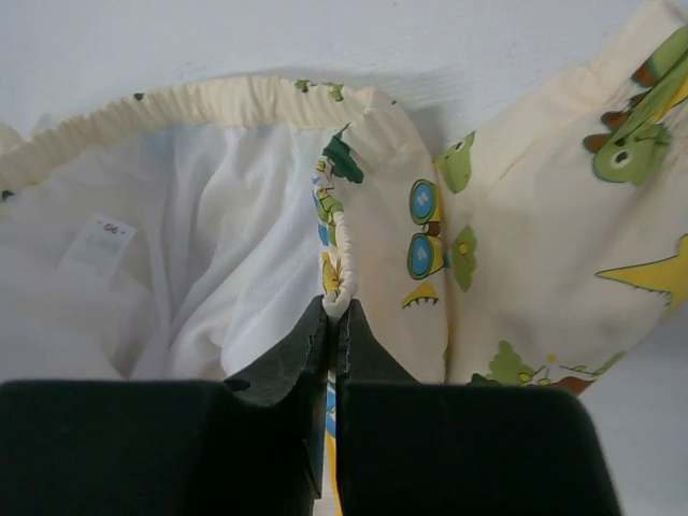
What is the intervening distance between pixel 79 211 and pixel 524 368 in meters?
0.253

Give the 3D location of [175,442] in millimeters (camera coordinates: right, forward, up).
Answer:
(-13, 30, -14)

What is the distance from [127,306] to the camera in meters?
0.250

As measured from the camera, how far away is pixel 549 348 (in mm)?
167

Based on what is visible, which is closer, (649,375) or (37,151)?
(649,375)

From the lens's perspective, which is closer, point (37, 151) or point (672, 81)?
point (672, 81)

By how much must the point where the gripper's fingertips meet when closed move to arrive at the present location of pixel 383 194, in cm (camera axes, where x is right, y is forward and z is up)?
(1.7, 1.9, 4.3)

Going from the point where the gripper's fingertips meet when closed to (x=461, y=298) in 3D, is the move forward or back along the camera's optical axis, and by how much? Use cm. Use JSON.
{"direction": "forward", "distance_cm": 3.7}

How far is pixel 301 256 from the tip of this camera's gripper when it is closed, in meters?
0.070

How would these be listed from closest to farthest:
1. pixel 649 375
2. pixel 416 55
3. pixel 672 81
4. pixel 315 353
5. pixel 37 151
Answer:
pixel 315 353
pixel 672 81
pixel 649 375
pixel 416 55
pixel 37 151

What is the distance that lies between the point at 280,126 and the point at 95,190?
0.394ft

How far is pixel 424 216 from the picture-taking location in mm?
183

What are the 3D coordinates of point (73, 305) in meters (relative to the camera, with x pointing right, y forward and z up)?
(-0.156, 0.232, -0.028)

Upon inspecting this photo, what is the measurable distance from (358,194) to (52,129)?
0.191 m

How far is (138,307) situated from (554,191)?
234 mm

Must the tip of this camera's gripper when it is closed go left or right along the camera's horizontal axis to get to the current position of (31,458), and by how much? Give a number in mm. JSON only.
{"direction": "left", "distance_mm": 18}

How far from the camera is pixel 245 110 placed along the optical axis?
22.9 cm

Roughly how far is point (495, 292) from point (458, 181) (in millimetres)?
50

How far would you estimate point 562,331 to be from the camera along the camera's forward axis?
16.3 cm

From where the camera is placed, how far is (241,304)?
22.2cm

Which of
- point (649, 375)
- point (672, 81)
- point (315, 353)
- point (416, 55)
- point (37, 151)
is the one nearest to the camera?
point (315, 353)

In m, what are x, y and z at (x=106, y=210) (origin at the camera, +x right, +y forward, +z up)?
(-0.149, 0.254, 0.028)

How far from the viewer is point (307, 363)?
87mm

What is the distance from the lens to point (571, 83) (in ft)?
0.497

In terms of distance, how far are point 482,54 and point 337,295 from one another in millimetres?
135

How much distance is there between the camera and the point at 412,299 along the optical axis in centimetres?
17.5

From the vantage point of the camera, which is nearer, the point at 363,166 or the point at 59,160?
the point at 363,166
